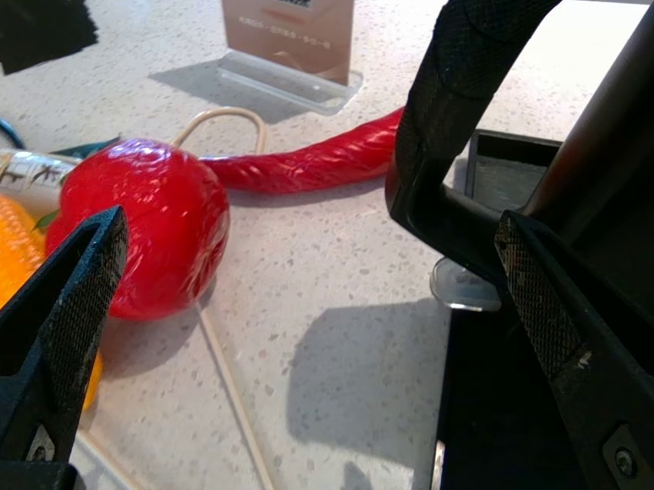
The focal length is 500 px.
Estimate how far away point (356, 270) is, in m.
0.258
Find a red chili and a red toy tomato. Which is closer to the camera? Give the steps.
Red chili: pixel (310, 163), depth ≈ 27.2 cm
Red toy tomato: pixel (149, 223), depth ≈ 18.8 cm
Comparison: 18.8 < 27.2
Closer to the camera: red toy tomato
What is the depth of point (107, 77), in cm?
37.5
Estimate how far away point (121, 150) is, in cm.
20.0
